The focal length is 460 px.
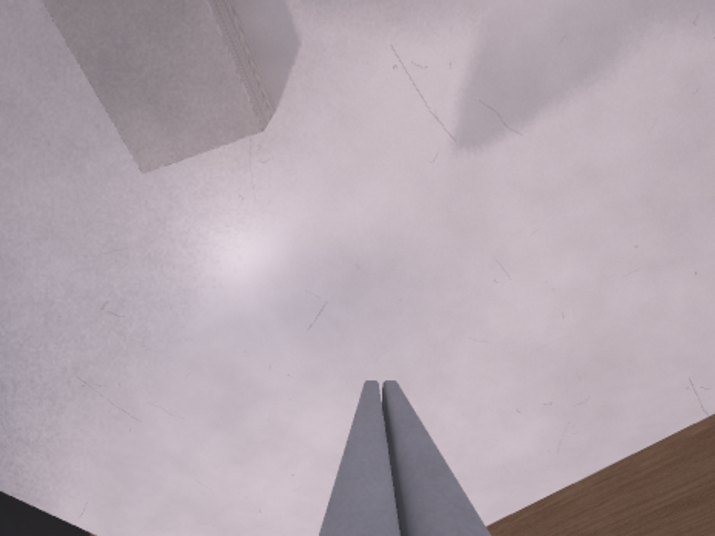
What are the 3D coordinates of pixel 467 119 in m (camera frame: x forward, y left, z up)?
(0.165, -0.039, 0.054)

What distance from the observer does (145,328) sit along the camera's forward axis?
212 mm

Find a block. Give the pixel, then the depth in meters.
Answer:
[137, 6], 0.117 meters

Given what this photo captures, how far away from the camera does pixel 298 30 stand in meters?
0.148

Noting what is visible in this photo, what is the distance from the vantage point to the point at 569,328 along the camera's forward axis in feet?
0.710

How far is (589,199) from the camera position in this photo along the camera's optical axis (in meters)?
0.182

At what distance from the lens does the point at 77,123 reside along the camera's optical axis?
0.162 meters

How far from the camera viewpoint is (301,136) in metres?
0.167

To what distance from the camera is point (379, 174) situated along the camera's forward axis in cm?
17.5

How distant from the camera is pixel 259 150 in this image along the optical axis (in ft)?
0.554

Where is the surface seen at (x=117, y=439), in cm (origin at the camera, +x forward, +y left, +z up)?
(25.3, 13.2, -9.4)

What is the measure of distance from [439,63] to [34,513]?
425mm
